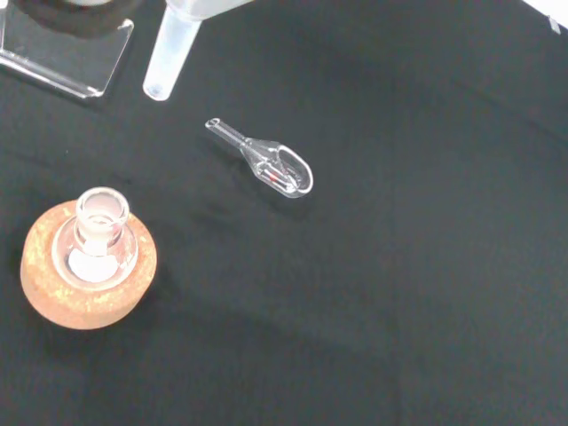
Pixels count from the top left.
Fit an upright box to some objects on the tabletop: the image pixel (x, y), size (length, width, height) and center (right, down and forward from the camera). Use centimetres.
- clear glass scoop: [272, 162]; [10.6, 2.9, 2.2]; [-2.1, -4.9, 47.6] cm

